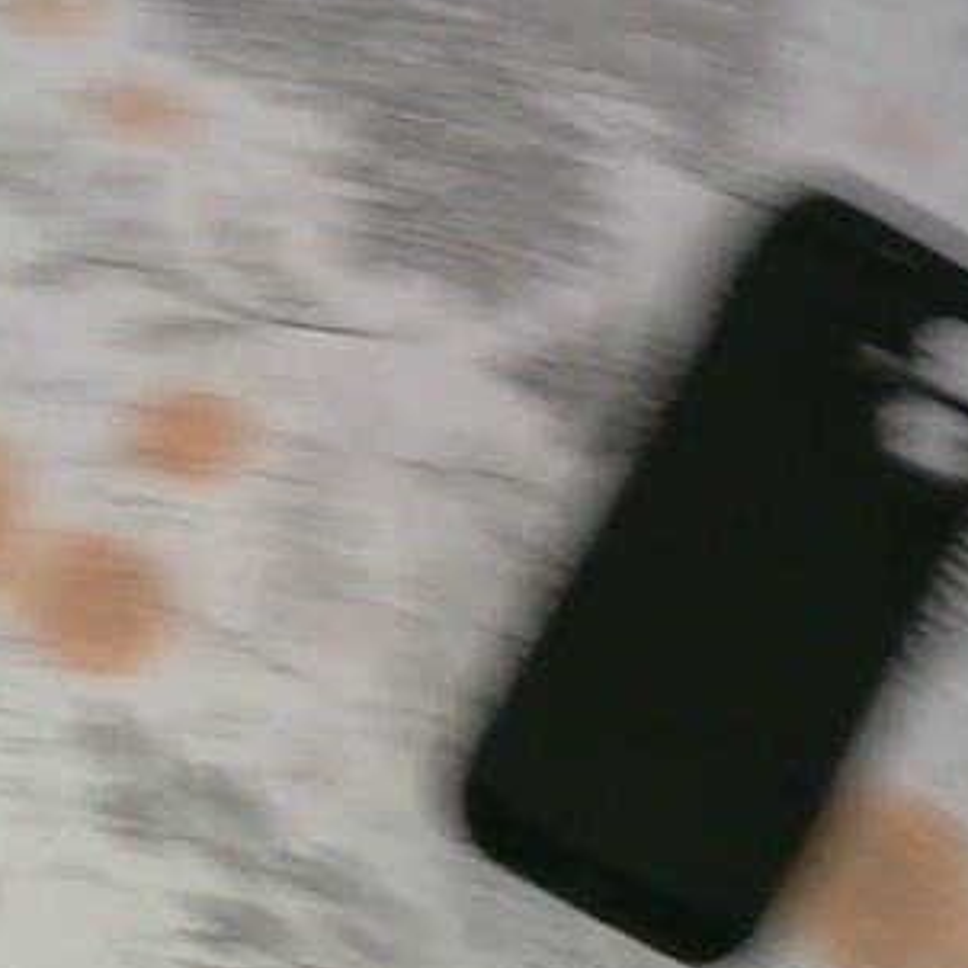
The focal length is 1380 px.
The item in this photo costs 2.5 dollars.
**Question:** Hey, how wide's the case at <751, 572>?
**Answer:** 7.0 cm

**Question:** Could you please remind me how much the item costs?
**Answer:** 2.5 dollars

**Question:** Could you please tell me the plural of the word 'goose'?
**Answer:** Geese

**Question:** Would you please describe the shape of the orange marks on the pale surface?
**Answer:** The orange marks are roughly round.

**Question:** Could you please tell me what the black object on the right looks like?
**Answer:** A phone case

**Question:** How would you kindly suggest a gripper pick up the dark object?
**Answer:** Gently, by its long sides

